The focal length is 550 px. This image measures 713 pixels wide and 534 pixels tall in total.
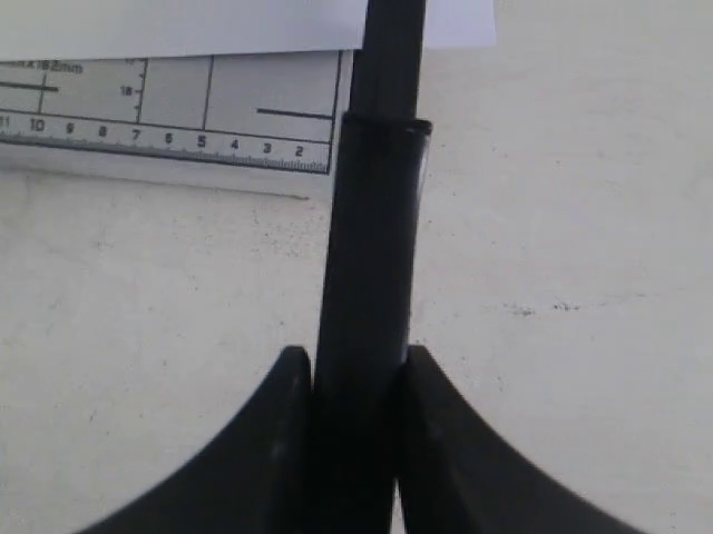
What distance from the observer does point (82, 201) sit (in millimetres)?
200

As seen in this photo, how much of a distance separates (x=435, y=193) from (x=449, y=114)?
0.030 metres

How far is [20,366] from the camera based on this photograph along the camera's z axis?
0.196 metres

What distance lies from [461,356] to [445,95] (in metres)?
0.096

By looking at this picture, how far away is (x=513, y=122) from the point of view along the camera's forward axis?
0.203 metres

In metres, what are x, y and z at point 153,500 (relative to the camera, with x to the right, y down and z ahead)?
(-0.024, 0.030, 0.065)

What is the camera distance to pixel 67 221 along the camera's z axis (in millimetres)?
200

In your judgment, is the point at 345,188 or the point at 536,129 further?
the point at 536,129

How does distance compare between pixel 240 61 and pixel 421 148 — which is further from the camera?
pixel 240 61

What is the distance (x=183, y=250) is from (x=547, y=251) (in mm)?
132

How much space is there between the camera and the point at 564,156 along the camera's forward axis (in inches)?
7.95

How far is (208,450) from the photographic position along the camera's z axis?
0.078m

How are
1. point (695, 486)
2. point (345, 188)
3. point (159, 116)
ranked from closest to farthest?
point (345, 188) < point (159, 116) < point (695, 486)

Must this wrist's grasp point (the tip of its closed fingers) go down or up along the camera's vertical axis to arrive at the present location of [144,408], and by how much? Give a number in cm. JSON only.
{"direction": "down", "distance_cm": 2.7}

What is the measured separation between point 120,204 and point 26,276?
1.65 inches

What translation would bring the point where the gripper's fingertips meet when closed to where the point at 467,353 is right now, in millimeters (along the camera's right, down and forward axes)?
(41, 8, 76)

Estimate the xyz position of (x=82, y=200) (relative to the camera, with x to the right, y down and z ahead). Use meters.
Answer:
(-0.098, -0.015, 0.200)

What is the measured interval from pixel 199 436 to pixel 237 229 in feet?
0.243

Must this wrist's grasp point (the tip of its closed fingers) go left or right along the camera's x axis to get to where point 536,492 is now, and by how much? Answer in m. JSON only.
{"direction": "right", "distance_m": 0.023}

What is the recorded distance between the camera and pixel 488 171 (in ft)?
0.661

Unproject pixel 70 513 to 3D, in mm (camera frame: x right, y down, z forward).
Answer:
(-98, 94, 191)

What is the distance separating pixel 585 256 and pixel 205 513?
0.171 metres

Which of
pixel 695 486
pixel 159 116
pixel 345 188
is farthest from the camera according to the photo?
pixel 695 486

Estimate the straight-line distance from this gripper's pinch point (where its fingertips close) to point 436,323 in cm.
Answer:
8.2

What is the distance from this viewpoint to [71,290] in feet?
0.649

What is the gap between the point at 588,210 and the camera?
0.201 meters
